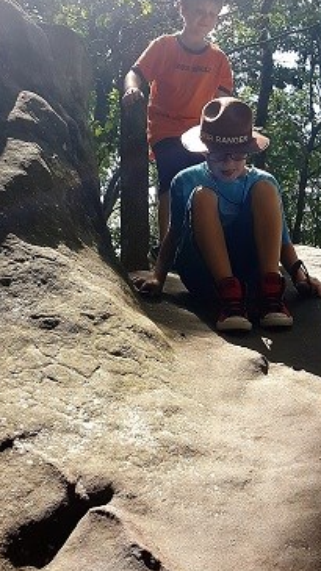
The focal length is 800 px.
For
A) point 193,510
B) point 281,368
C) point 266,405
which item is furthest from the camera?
point 281,368

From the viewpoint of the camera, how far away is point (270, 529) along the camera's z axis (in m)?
1.89

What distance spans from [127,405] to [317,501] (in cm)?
66

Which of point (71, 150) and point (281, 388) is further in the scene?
point (71, 150)

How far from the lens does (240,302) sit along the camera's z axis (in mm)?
3607

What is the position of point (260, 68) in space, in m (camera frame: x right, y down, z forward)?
(1.93, -4.18, 15.49)

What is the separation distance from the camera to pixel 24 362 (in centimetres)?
246

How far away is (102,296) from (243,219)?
1190 mm

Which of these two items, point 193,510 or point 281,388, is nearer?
point 193,510

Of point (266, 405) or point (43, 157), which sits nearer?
point (266, 405)

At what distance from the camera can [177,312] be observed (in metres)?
3.77

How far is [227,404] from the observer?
2.62 metres

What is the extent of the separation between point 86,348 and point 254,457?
723mm

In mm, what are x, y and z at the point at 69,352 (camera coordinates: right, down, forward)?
(-290, 216, 2582)

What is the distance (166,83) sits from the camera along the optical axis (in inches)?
200

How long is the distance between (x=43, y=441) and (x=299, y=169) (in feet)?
55.0

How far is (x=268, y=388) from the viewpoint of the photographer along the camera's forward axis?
2.75 metres

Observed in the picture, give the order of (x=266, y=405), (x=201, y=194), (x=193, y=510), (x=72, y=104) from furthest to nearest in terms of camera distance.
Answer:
(x=72, y=104) → (x=201, y=194) → (x=266, y=405) → (x=193, y=510)

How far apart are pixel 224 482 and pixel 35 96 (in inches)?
104

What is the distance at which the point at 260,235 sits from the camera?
12.3 ft

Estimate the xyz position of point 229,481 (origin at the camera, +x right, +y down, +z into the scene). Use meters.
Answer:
(0.18, 0.51, 2.07)

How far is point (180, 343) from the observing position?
322cm

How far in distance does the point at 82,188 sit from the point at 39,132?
0.35 metres
